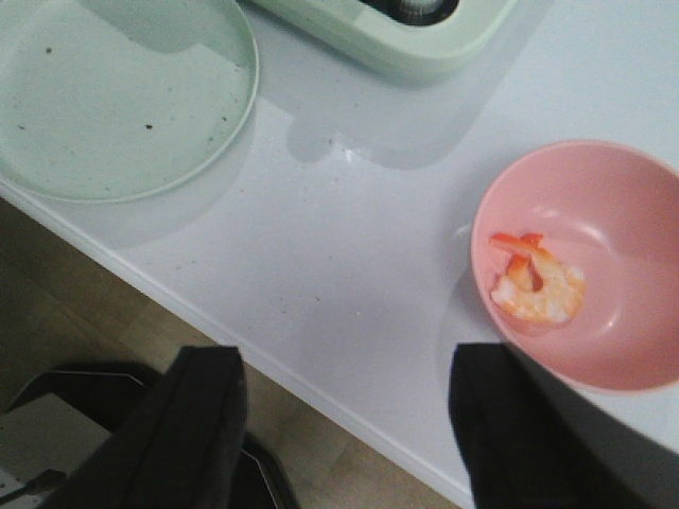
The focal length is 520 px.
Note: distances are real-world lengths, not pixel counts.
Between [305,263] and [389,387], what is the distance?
0.09 m

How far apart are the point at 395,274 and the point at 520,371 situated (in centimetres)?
22.2

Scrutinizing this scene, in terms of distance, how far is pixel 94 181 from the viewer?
0.32 metres

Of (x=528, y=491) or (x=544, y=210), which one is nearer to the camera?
(x=528, y=491)

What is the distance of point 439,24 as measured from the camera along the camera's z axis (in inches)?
12.01

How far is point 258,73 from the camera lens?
0.33 metres

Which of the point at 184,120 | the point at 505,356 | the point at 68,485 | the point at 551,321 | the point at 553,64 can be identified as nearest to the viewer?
the point at 68,485

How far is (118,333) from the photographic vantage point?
1.09m

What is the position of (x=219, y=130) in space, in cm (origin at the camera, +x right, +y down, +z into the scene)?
(-7.5, -7.2, 33.7)

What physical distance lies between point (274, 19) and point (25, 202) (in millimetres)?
203

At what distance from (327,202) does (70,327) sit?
951 millimetres

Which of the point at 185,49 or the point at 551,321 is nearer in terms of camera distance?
the point at 551,321

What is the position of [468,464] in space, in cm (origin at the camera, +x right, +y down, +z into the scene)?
(2.5, 4.2, 9.9)

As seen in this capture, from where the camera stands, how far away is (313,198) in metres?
0.33

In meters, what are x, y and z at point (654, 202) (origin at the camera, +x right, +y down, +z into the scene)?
(0.179, -0.023, 0.297)

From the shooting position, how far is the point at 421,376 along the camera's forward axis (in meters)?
0.30

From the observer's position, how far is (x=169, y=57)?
0.35 m

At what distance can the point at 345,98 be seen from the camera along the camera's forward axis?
356mm

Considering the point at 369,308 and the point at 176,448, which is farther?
the point at 369,308

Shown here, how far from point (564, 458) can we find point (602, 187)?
0.26 metres

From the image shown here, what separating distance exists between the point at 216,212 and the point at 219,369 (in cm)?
23.6

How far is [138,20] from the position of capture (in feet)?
1.19

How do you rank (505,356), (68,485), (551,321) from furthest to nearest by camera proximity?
(551,321)
(505,356)
(68,485)
